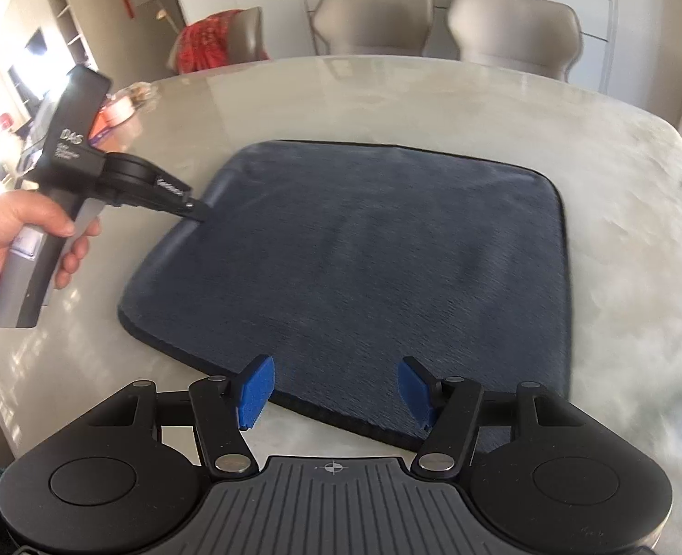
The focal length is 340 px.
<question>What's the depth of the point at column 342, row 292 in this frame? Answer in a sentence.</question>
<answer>The point at column 342, row 292 has a depth from the camera of 9.4 in.</answer>
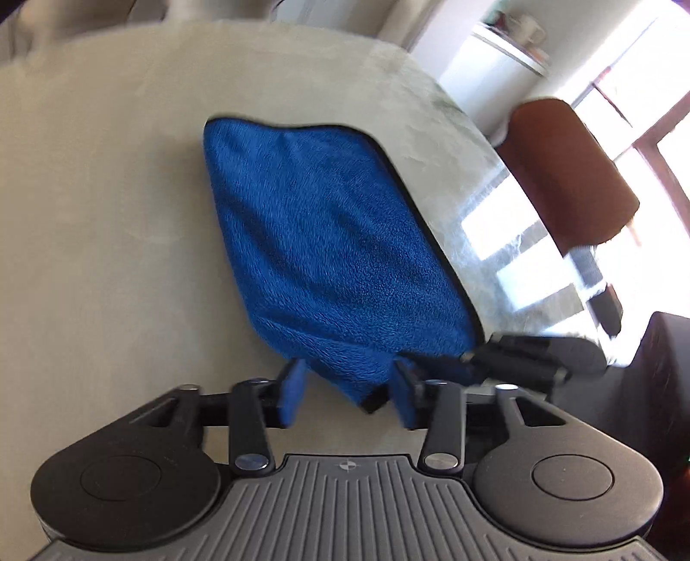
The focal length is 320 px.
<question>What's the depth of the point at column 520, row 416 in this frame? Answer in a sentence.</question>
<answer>The point at column 520, row 416 has a depth from the camera of 2.8 in.</answer>
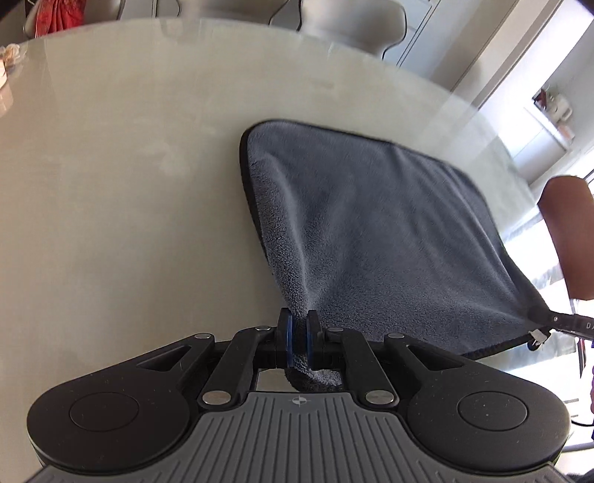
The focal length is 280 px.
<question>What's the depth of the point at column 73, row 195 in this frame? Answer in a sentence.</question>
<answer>The point at column 73, row 195 has a depth from the camera of 7.2 in.</answer>
